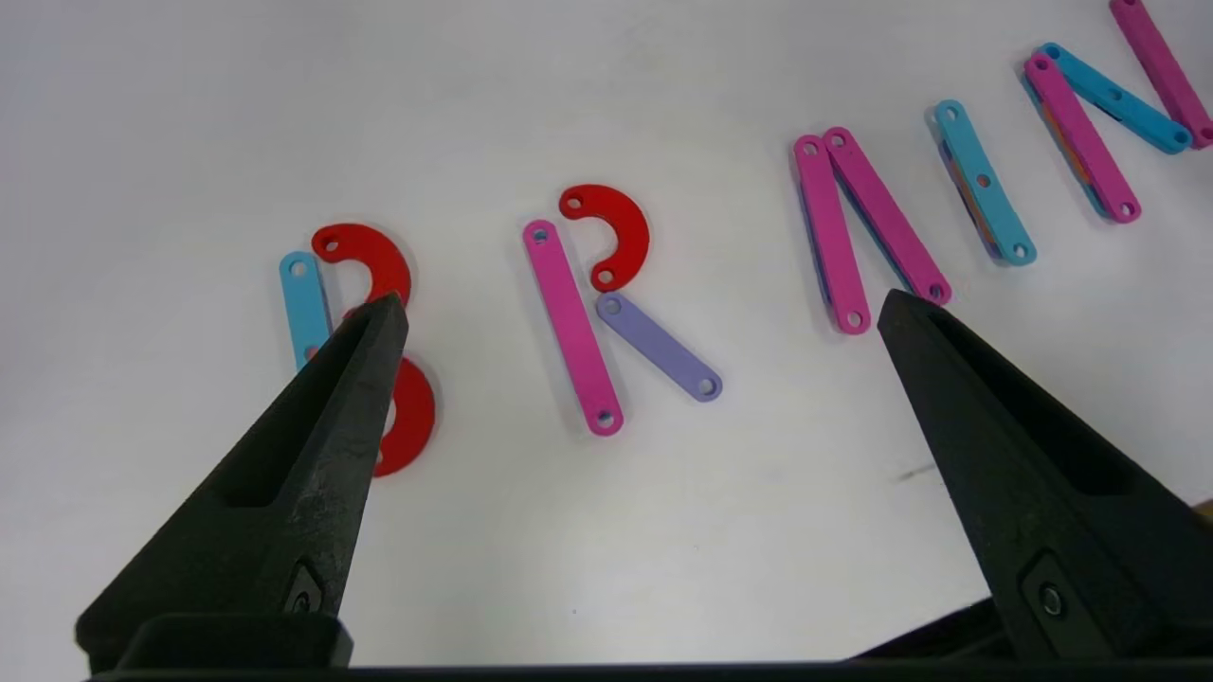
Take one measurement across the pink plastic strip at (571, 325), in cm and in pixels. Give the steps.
Real span ≈ 13.2 cm
Opposite edges: (535, 220), (610, 435)
Span in the image = √((610 - 535)² + (435 - 220)²) = 228 px
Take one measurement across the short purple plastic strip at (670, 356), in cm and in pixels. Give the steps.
Real span ≈ 8.9 cm
Opposite edges: (599, 297), (718, 396)
Span in the image = √((718 - 599)² + (396 - 297)²) = 155 px
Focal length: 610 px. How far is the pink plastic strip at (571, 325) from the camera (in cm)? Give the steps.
Depth = focal length × real span / span in the image = 610 × 13.2 / 228 = 35.3 cm
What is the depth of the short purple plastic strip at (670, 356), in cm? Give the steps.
Depth = focal length × real span / span in the image = 610 × 8.9 / 155 = 35.0 cm
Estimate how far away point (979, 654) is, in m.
0.32
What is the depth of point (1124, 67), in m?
0.43
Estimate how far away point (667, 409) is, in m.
0.35
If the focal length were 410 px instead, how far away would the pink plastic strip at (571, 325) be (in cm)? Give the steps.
Depth = focal length × real span / span in the image = 410 × 13.2 / 228 = 23.7 cm
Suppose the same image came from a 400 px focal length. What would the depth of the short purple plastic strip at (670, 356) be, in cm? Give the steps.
Depth = focal length × real span / span in the image = 400 × 8.9 / 155 = 23.0 cm
